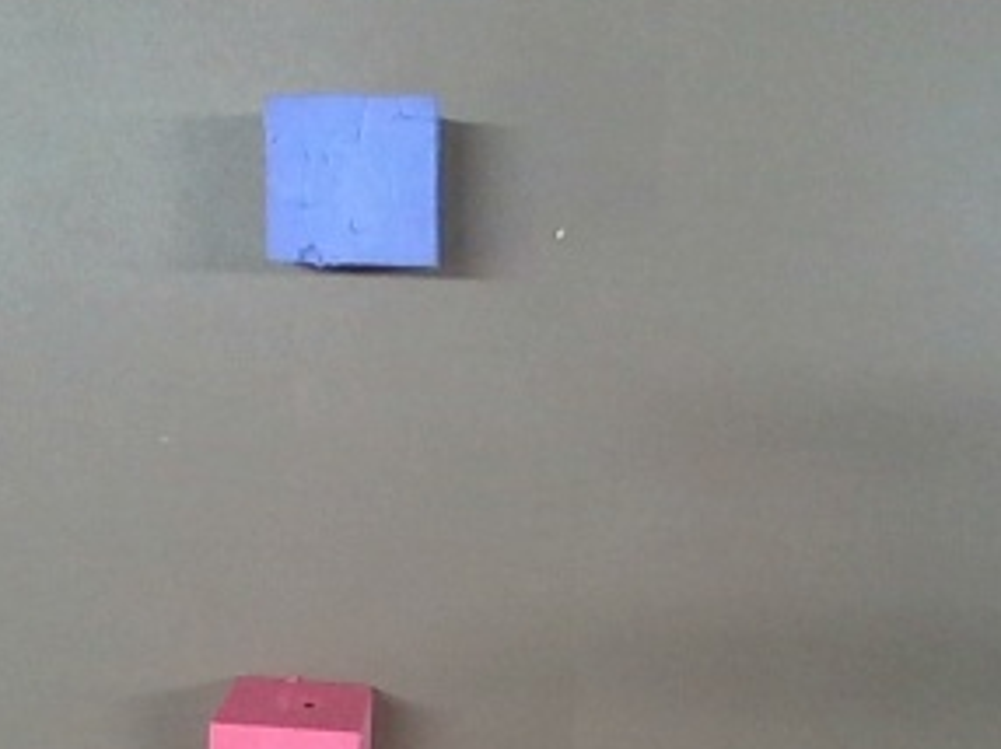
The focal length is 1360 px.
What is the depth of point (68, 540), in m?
0.576
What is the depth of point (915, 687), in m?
0.592
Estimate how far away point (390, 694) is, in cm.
59.2
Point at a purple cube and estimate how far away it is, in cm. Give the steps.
Location: (348, 159)
Edges: (267, 182), (439, 182)
Span in pixels = 439 - 267 = 172 px
True span: about 6.2 cm
Distance = focal length * true span / span in pixels = 1360 * 6.2 / 172 = 49.0 cm
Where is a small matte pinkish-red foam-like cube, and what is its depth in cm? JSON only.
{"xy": [292, 736], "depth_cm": 53.6}
